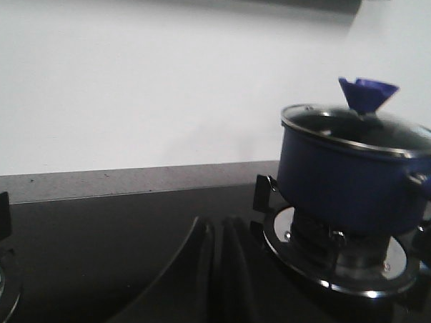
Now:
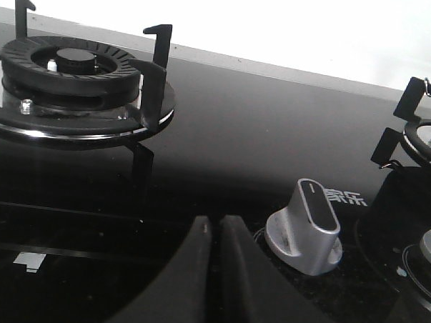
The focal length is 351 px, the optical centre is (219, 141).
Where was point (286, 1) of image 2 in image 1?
[139, 111]
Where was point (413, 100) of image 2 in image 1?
[264, 197]
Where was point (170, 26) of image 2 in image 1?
[3, 196]
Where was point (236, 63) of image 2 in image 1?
[102, 180]
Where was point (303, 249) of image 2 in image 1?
out of view
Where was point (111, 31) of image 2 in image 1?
out of view
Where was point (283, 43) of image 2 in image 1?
[147, 147]
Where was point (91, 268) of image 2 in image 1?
out of view
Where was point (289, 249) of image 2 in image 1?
out of view
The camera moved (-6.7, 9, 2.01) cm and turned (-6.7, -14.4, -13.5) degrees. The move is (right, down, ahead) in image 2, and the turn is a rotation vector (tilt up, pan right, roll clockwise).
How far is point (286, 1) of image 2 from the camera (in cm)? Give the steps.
Match in image 1: (139, 111)
Lens distortion: small
Without the rotation = (139, 111) rotated by (6.7, 14.4, 13.5) degrees = (241, 63)
Shift in y = 63 - 1 = 62 px
Pixels from centre = 63 - 141 = -78 px
Depth = (focal length * move down - pixels from centre * move ahead) / shift = (351 * 9 - (-78) * 2.01) / 62 = (3159 - (-156.78)) / 62 = 3315.78 / 62 = 53.5 cm
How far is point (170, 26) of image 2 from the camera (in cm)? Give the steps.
Match in image 1: (3, 196)
Lens distortion: small
Without the rotation = (3, 196) rotated by (6.7, 14.4, 13.5) degrees = (109, 115)
Shift in y = 115 - 26 = 89 px
Pixels from centre = 115 - 141 = -26 px
Depth = (focal length * move down - pixels from centre * move ahead) / shift = (351 * 9 - (-26) * 2.01) / 89 = (3159 - (-52.26)) / 89 = 3211.26 / 89 = 36.1 cm
